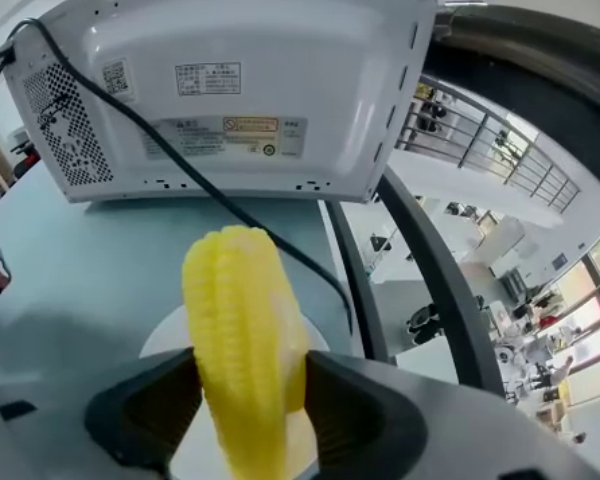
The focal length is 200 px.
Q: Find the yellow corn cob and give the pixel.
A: (242, 356)
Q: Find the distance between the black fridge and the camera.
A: There isn't a black fridge in this view.
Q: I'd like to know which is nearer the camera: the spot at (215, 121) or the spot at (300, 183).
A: the spot at (215, 121)
